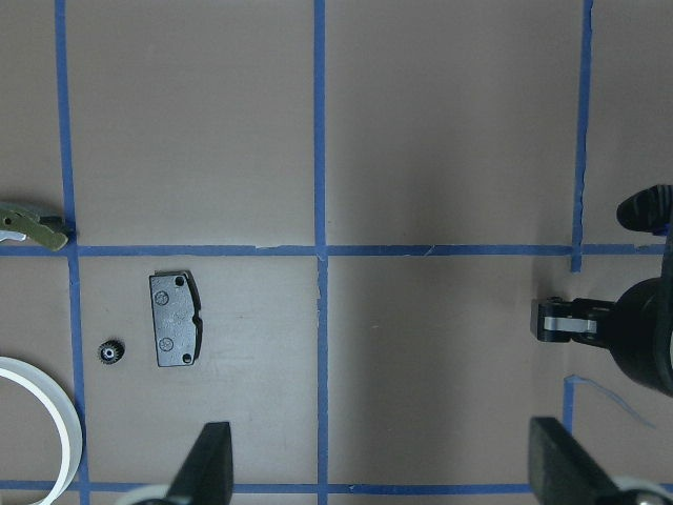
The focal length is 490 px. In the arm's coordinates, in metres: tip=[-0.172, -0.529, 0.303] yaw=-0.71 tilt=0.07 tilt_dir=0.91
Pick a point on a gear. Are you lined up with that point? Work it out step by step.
Gear: pixel (110, 351)
Going straight down, the gripper lands at: (356, 298)
Error right in the picture ≈ -0.238 m
Error up in the picture ≈ -0.047 m
Picture right, in the arm's axes = (cos(yaw), sin(yaw)) = (cos(-0.71), sin(-0.71)) = (0.758, -0.652)
Picture up, in the arm's axes = (-sin(yaw), cos(yaw)) = (0.652, 0.758)
Move = error right * picture right + error up * picture up = -0.238 * (0.758, -0.652) + (-0.047) * (0.652, 0.758) = (-0.211, 0.120) m
Target = tip + move = (-0.172, -0.529) + (-0.211, 0.120) = (-0.383, -0.409) m
Distance to move = sqrt((-0.211)^2 + 0.120^2) = 0.243 m
Lined up (within 0.02 m)? 0.243 >= 0.02, so no
